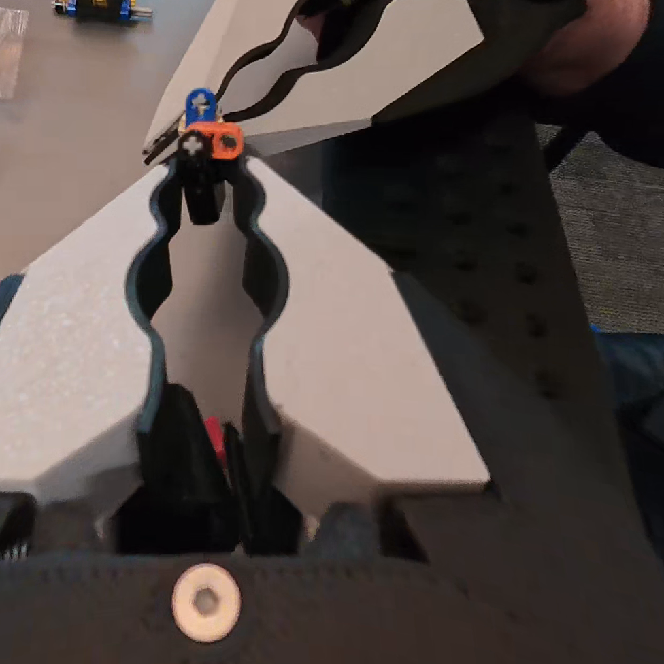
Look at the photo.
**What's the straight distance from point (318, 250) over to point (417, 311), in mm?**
21 millimeters

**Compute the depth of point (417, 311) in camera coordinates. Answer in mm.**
92 millimeters

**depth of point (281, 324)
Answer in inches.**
3.4 inches

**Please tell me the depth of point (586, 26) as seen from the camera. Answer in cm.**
24.3 centimeters

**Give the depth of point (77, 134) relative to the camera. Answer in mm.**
222 millimeters

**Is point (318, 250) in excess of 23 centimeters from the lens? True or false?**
False

